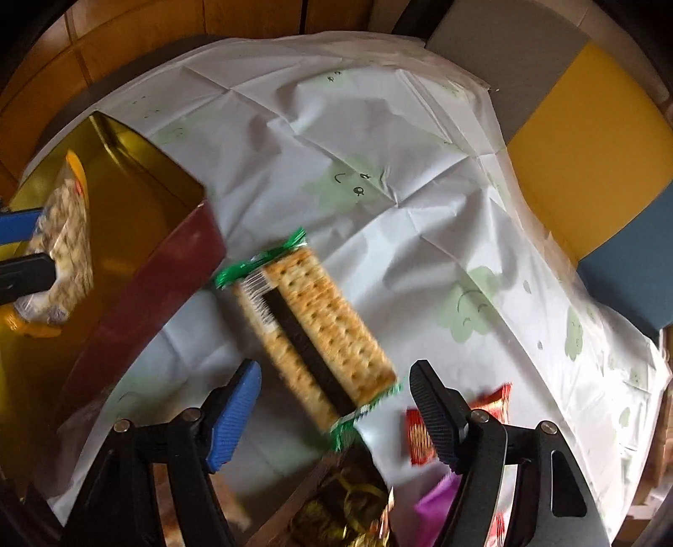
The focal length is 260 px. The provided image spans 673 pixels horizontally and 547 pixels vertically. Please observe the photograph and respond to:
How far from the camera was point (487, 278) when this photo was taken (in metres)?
0.162

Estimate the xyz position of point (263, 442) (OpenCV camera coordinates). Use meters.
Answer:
(-0.037, 0.078, 0.117)

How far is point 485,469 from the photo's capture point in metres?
0.050

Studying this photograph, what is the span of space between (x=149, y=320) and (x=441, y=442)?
145 millimetres

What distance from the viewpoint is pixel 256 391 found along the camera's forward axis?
105 mm

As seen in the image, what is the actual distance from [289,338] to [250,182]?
0.115 meters

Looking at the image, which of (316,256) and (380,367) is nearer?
(380,367)

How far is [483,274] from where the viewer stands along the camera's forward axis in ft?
0.533

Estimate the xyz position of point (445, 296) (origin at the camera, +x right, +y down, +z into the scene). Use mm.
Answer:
(71, 1, 155)

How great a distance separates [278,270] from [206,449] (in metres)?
0.091

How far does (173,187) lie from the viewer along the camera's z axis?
0.141 meters

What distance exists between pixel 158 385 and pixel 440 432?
14.3 centimetres

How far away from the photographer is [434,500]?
9.7 centimetres

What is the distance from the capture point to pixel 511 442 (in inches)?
2.40

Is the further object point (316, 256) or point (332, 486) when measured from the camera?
point (316, 256)

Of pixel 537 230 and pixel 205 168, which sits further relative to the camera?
pixel 537 230

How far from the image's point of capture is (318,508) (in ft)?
0.300
